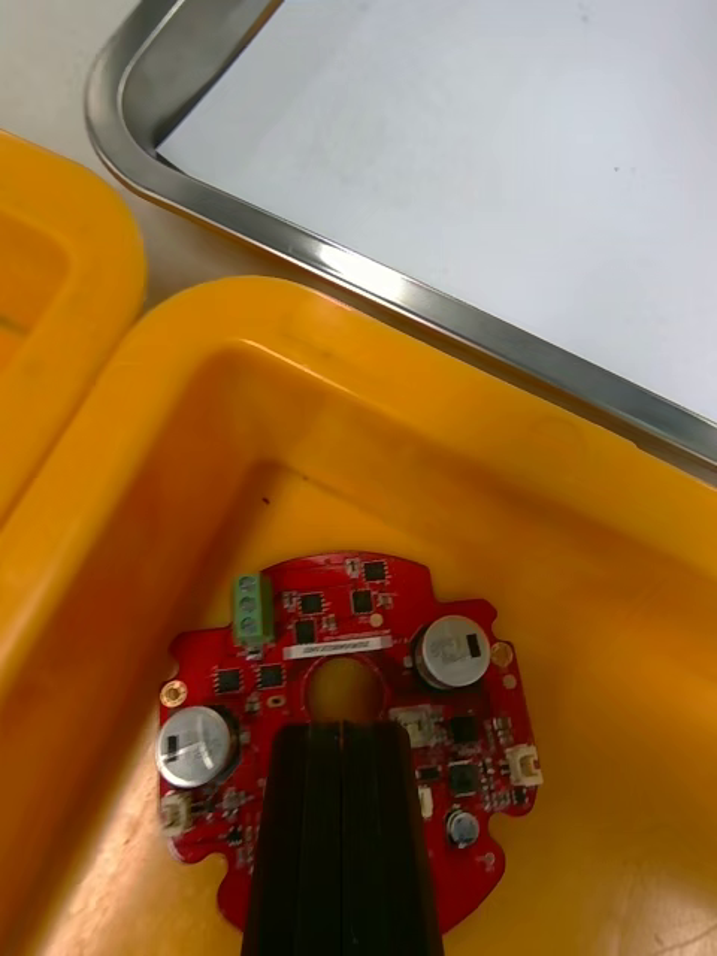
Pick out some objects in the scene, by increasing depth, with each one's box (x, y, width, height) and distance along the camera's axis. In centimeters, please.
yellow plastic bin: [0, 131, 145, 396], 11.0 cm
yellow plastic bin: [0, 279, 717, 677], 13.8 cm
red circuit board: [170, 553, 369, 379], 15.6 cm
metal tray: [85, 0, 632, 482], 17.6 cm

